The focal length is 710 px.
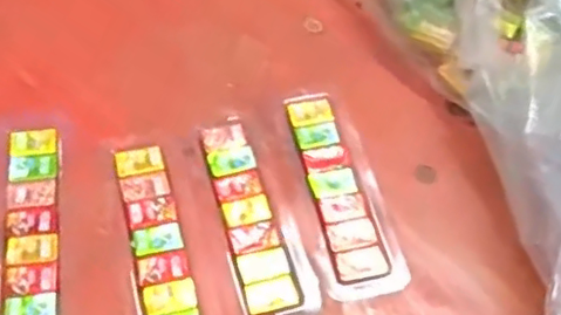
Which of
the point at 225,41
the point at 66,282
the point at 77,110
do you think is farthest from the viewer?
the point at 225,41

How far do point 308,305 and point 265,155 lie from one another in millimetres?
95

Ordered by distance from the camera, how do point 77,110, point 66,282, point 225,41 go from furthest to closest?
point 225,41 > point 77,110 > point 66,282

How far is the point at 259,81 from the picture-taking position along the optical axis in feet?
1.509

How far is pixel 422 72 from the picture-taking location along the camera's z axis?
456 millimetres

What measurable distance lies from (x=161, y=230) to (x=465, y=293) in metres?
0.169

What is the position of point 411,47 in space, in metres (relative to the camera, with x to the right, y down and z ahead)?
(0.085, -0.072, 0.464)

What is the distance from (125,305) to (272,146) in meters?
0.125

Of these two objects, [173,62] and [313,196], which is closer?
[313,196]

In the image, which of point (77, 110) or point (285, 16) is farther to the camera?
point (285, 16)

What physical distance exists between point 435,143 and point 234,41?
15.1 centimetres

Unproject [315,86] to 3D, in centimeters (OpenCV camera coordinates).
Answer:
(2.2, -4.5, 45.2)

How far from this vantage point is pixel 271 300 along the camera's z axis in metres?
0.371

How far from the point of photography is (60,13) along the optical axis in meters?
0.496

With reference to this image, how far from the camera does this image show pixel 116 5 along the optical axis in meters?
0.502

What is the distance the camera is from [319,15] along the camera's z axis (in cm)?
49.3

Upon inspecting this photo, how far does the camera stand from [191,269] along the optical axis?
37.8cm

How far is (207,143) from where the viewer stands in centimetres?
42.3

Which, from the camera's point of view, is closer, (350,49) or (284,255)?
(284,255)

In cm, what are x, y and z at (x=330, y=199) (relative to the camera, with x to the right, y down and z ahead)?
(2.9, 2.4, 40.6)

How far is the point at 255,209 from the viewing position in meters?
0.399

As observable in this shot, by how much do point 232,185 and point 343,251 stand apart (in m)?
0.074

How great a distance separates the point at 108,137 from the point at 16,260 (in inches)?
3.49
